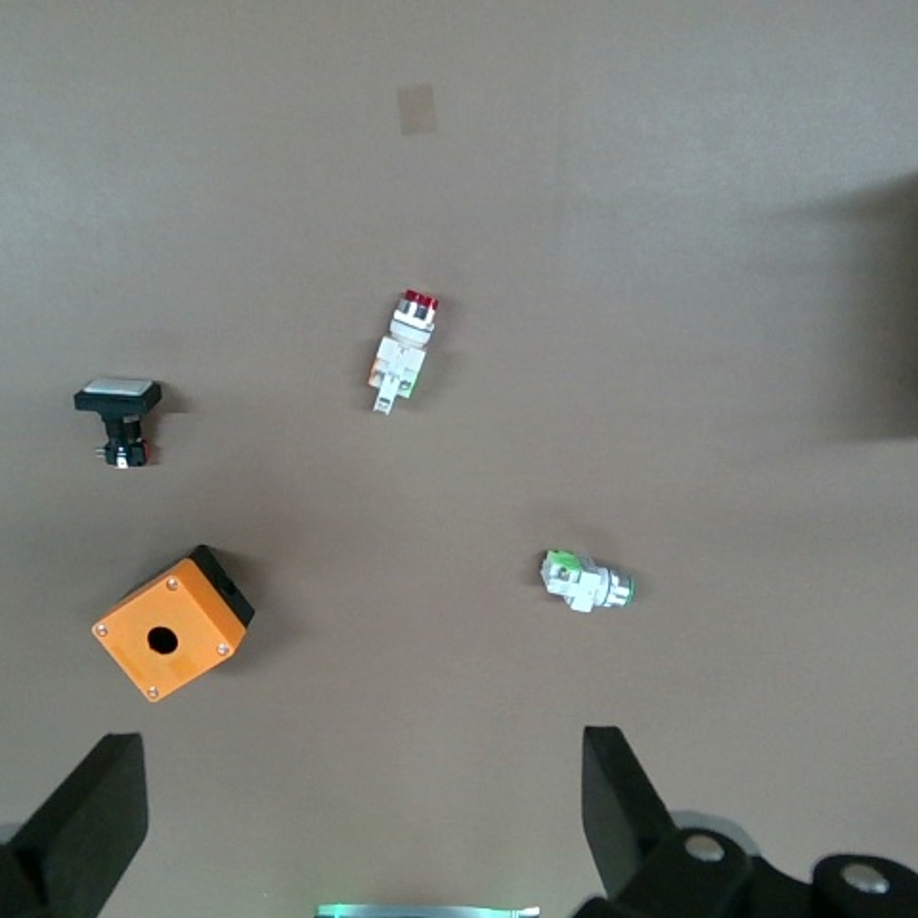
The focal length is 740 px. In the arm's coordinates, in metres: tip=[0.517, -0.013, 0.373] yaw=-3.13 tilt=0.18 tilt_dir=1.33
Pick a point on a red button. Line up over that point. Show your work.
Red button: at (406, 349)
Where the gripper would land: (424, 414)
Error right in the image ≈ -0.009 m
Error up in the image ≈ 0.050 m
Image right, in the arm's axes = (cos(yaw), sin(yaw)) = (cos(-3.13), sin(-3.13)) = (-1.000, -0.012)
Image up, in the arm's axes = (-sin(yaw), cos(yaw)) = (0.012, -1.000)
Move = error right · image right + error up · image up = -0.009 · (-1.000, -0.012) + 0.050 · (0.012, -1.000) = (0.010, -0.050) m
Goal = tip + move = (0.517, -0.013) + (0.010, -0.050) = (0.527, -0.063) m
Length of the move = √(0.010² + (-0.050)²) = 0.051 m
Already lined up (within 0.02 m)? 0.051 ≥ 0.02, so no
